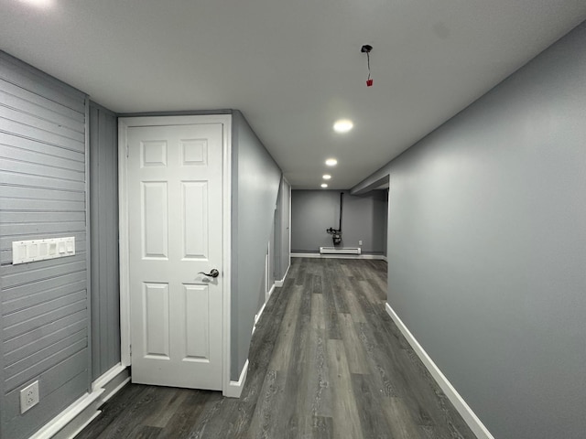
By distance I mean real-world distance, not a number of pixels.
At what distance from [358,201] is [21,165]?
763 cm

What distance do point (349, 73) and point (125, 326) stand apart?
100 inches

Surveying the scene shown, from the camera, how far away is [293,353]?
2590 mm

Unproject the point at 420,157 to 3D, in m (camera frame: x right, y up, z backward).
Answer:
(1.39, 0.67, -2.62)

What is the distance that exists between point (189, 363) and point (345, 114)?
241 cm

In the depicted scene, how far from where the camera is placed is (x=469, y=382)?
1.71 m

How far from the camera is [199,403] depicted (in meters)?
1.86

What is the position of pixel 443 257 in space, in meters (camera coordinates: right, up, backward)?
(1.34, -0.34, -2.13)

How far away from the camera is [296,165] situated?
3988 mm

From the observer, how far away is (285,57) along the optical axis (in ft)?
4.01

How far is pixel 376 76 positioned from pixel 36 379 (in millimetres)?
2633

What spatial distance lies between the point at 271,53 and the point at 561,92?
1.38 meters

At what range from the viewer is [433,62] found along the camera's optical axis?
1.25 m

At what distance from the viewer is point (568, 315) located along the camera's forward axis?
107cm

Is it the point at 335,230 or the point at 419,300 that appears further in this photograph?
the point at 335,230

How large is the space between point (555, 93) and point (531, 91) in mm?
142

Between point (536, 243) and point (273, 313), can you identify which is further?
point (273, 313)

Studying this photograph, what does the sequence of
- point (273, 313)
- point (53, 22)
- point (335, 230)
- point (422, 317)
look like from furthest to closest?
point (335, 230)
point (273, 313)
point (422, 317)
point (53, 22)

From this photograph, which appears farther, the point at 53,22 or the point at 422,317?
the point at 422,317

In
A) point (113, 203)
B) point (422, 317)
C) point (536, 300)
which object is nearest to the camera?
point (536, 300)

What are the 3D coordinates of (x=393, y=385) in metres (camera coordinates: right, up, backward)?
(0.88, -1.45, -2.10)

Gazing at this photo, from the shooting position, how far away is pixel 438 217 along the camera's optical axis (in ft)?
7.40

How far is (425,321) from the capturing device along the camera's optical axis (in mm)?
2406
